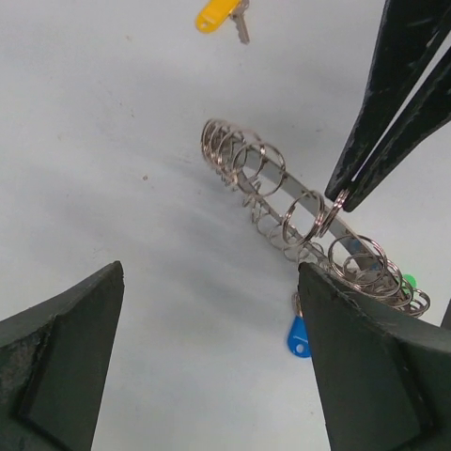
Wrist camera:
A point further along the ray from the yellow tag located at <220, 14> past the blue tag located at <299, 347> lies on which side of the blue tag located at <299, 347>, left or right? right
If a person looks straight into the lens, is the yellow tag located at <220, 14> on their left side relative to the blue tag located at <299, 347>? no
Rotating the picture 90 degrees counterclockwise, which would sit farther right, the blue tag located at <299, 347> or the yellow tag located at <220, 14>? the blue tag
